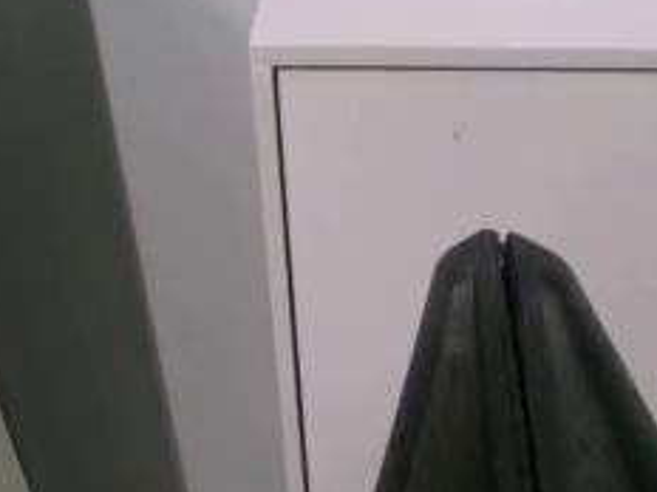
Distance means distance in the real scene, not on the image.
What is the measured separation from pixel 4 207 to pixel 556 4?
0.321 m

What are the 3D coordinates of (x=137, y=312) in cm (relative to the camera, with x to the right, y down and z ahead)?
(-16.4, 5.9, 83.0)

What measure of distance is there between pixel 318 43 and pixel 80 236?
323 millimetres

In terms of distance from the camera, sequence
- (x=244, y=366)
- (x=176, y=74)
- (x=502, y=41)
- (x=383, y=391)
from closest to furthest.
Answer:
(x=502, y=41)
(x=383, y=391)
(x=176, y=74)
(x=244, y=366)

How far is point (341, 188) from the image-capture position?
46.0 cm

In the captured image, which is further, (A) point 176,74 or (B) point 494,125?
(A) point 176,74

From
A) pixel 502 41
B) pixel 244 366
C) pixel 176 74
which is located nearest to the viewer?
pixel 502 41

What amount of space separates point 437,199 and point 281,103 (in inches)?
3.54

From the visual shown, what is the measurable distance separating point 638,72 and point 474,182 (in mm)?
92

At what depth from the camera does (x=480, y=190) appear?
0.461 m

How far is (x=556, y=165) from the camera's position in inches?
17.76

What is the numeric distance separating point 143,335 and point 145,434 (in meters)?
0.092

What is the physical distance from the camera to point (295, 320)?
20.12 inches

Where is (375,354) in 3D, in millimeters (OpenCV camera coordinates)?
(26, 62, 525)

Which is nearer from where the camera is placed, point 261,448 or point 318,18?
point 318,18

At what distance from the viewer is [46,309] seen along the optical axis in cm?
61.8

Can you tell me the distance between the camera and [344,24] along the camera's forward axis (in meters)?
0.436

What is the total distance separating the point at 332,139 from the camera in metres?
0.445

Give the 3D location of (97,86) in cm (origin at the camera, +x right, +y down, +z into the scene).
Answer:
(-16.9, -11.6, 72.2)

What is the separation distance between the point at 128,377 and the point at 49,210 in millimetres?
221

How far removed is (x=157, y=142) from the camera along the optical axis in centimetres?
77.3

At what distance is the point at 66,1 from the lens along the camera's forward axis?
2.155 ft
